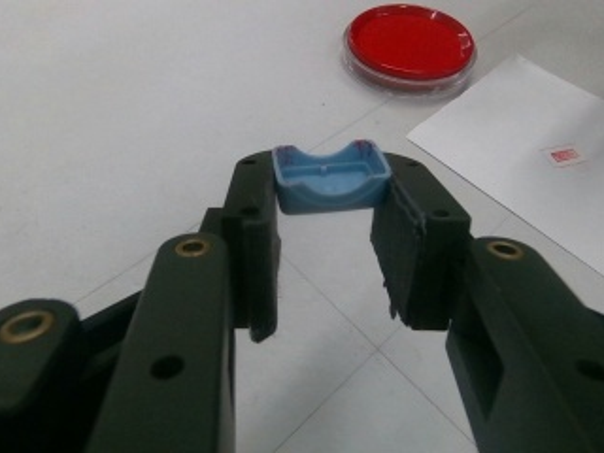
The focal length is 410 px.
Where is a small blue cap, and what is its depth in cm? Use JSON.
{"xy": [331, 178], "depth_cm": 8.6}
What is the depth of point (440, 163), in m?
0.210
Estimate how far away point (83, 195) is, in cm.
19.5
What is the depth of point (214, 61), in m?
0.256
